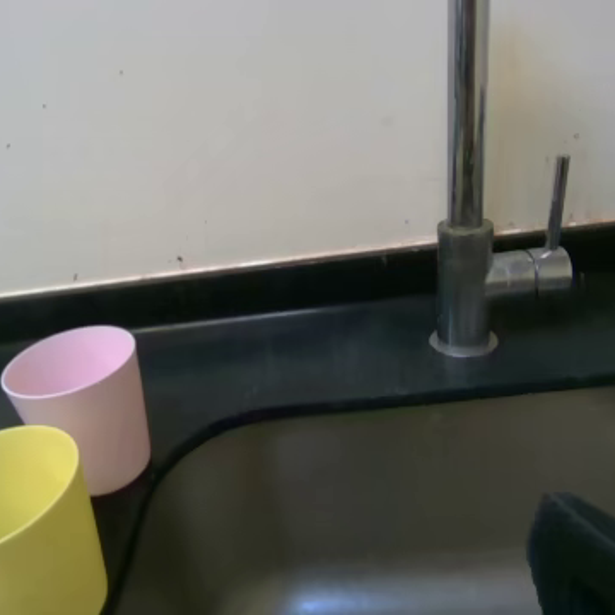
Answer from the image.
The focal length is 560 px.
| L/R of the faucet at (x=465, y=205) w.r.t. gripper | right |
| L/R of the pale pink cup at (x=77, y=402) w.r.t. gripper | left |
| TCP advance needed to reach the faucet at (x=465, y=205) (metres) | 0.291 |
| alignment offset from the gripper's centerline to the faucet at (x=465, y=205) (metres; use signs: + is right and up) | 0.131, -0.036 |
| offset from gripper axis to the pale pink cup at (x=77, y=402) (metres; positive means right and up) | -0.102, -0.111 |
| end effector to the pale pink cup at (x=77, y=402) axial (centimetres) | 17.4 |
